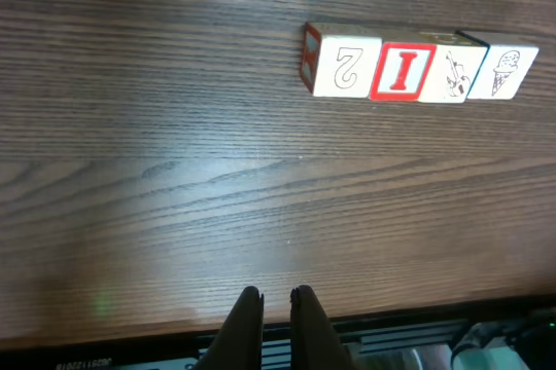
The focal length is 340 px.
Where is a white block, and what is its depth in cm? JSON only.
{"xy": [343, 45], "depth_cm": 15.6}
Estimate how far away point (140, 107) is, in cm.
18.8
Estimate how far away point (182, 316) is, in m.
0.319
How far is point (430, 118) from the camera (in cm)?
22.7
